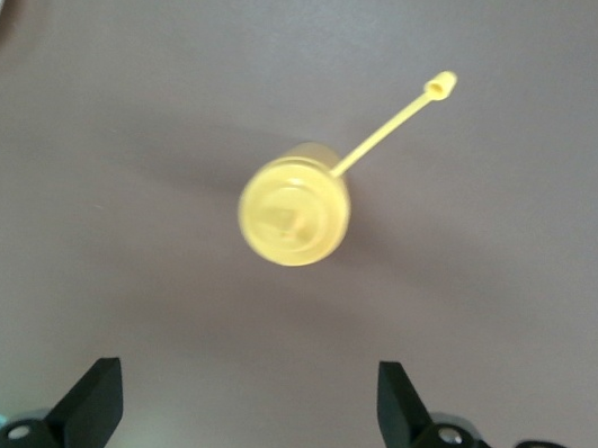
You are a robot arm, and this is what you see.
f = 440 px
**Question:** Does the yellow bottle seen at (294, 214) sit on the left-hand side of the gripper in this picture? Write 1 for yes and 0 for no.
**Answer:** 0

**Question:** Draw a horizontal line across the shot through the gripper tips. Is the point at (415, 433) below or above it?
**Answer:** below

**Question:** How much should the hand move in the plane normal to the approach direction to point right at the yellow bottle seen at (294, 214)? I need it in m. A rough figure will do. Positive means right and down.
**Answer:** 0.02, -0.05

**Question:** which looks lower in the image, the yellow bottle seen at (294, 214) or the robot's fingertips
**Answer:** the robot's fingertips

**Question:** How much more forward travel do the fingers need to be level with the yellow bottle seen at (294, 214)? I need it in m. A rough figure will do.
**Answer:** 0.08

